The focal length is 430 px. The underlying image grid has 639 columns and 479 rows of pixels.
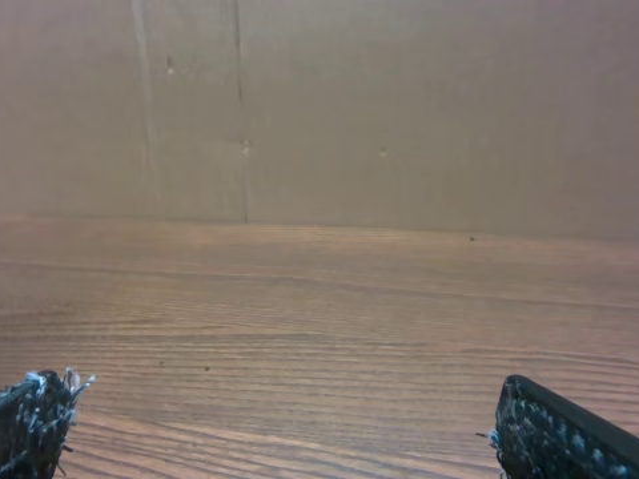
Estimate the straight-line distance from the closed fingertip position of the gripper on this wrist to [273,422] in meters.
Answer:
0.246

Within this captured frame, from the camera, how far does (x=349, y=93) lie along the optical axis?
56.7 cm

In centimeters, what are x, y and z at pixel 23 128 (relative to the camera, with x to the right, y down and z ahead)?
(-45.8, -17.2, 63.2)

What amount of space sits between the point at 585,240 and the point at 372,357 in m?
0.389

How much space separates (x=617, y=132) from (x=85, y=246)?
0.702m

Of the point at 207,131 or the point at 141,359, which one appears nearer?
the point at 141,359

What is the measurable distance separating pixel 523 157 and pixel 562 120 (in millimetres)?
60

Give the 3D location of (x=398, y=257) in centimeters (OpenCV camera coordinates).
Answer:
(9.8, 2.3, 55.3)

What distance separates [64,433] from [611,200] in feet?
2.179

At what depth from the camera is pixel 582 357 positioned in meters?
0.389

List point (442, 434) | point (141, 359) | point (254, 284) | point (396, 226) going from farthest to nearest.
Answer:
point (396, 226) > point (254, 284) > point (141, 359) > point (442, 434)

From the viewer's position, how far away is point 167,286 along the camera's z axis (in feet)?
1.588

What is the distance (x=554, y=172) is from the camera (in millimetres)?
579

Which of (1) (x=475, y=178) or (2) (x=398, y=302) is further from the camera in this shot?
(1) (x=475, y=178)

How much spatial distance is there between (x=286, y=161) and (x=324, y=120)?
0.078 m

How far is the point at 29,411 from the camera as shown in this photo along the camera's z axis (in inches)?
2.99

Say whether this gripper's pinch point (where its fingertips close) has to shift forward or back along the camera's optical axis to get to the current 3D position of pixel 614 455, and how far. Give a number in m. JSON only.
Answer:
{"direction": "back", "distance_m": 0.028}

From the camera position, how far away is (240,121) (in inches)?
23.44

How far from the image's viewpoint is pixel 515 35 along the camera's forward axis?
0.522 meters

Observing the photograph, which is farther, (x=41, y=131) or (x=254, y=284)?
(x=41, y=131)

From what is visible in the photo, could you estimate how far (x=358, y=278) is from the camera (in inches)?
19.98

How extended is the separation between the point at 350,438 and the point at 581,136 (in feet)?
1.565

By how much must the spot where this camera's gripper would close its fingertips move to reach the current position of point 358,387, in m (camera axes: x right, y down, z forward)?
(0.038, 0.085, 0.256)

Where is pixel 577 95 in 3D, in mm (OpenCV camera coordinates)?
(310, -175, 541)

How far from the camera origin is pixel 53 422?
0.276 ft

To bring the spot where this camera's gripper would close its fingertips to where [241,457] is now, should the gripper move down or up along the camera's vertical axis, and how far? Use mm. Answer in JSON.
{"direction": "down", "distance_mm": 113}

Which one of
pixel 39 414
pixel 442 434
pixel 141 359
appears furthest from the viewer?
pixel 141 359
